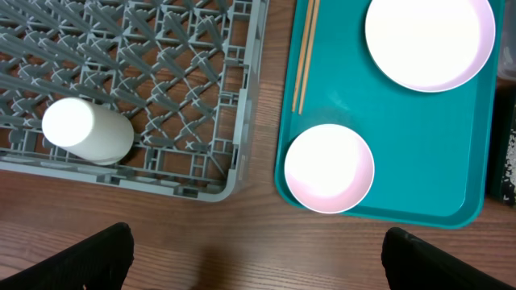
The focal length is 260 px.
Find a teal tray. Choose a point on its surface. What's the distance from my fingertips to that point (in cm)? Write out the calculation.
Where the fingertips would meet: pixel (256, 238), depth: about 9.5 cm
Teal tray: pixel (425, 130), depth: about 39.4 cm
Forward = object depth - fingertip depth = 39.4 - 9.5 = 29.9 cm
Right of the fingertips: about 25.3 cm
Down from the fingertips: about -5.7 cm
Total distance = sqrt(forward^2 + right^2 + down^2) = sqrt(29.9^2 + 25.3^2 + (-5.7)^2) = 39.6 cm
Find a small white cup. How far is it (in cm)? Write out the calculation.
Location: (85, 128)
Edges: (76, 154), (98, 106)
Span in pixels = sqrt((98 - 76)^2 + (154 - 106)^2) = 53 px
Physical span: about 6.1 cm
Distance from the camera = focal length * physical span / span in pixels = 260 * 6.1 / 53 = 29.9 cm
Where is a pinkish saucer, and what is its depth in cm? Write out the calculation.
Location: (328, 160)
Edges: (329, 124), (329, 213)
Span in pixels = 213 - 124 = 89 px
Physical span: about 12.0 cm
Distance from the camera = focal length * physical span / span in pixels = 260 * 12.0 / 89 = 35.1 cm
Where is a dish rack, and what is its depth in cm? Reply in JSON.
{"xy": [147, 61], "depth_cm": 40.9}
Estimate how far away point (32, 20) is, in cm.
40.6
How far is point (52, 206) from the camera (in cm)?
41.2
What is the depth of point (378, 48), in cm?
39.5
